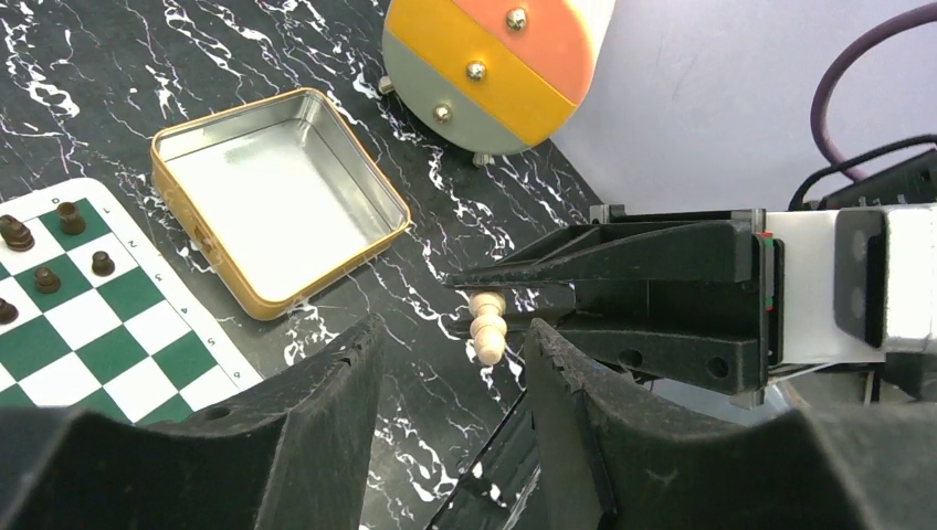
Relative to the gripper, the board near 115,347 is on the left.
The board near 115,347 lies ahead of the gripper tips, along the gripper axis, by 4.4in.
